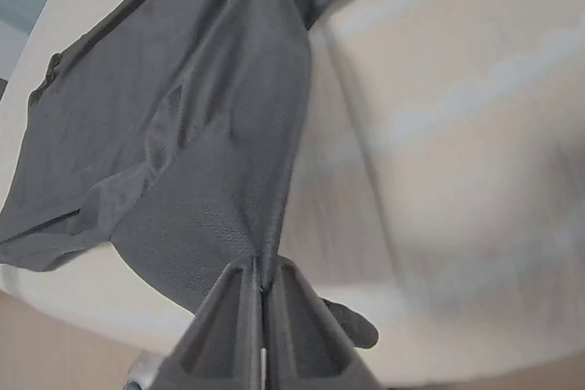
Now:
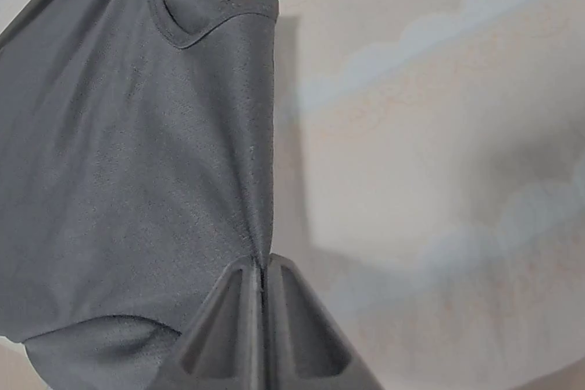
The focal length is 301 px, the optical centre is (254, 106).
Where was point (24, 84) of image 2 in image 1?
[131, 83]
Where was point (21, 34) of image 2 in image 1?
[112, 34]
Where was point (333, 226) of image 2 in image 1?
[499, 206]
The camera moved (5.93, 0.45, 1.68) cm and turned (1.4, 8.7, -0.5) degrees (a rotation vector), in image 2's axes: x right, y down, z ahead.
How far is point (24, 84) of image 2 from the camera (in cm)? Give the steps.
Same point in image 1: (131, 83)
Lens distortion: too large to triangulate
Depth by eye ≈ 24.7 cm
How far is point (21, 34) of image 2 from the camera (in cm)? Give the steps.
Same point in image 1: (112, 34)
Lens distortion: too large to triangulate
Depth by eye ≈ 32.4 cm
